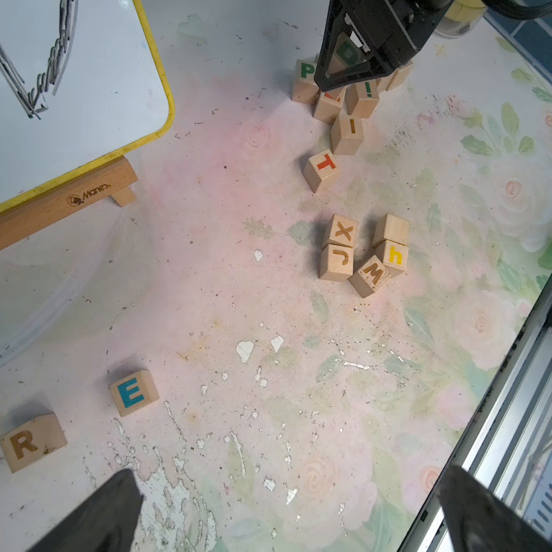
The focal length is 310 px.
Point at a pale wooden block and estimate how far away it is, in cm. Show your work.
Position in the image: (321, 171)
Edge pixels: (305, 179), (335, 162)
Size in the image = √((335 - 305)² + (179 - 162)²) = 34 px
Actual size ≈ 3.8 cm
Distance = focal length × actual size / size in the image = 310 × 3.8 / 34 = 34.6 cm
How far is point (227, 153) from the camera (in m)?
0.36
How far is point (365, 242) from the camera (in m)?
0.37
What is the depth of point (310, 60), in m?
0.40
